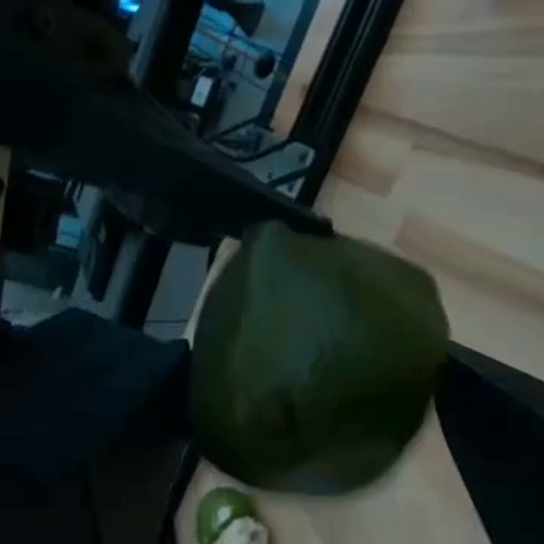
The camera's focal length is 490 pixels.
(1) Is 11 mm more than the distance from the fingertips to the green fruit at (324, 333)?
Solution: No
